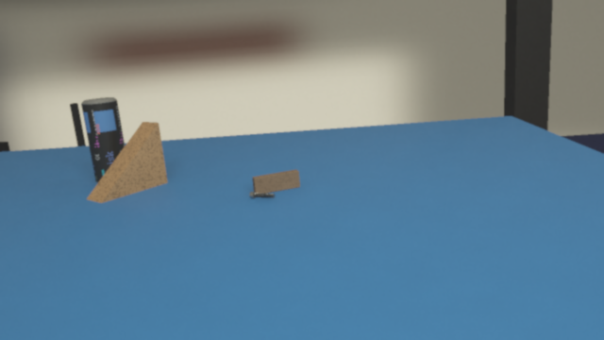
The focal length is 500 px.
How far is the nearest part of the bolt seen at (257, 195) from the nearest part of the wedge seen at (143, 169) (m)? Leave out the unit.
0.183
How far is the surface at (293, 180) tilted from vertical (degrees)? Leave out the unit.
0
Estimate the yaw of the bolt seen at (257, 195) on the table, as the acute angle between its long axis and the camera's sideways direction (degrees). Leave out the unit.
21
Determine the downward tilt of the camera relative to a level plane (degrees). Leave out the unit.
14
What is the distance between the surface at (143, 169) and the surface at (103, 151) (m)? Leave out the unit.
0.087
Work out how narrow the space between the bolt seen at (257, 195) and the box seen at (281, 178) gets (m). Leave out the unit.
0.008
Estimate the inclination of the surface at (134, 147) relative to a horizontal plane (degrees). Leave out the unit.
41
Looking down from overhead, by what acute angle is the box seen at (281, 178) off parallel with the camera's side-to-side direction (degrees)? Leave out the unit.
21
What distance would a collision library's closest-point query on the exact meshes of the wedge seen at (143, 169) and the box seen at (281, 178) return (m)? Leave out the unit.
0.173
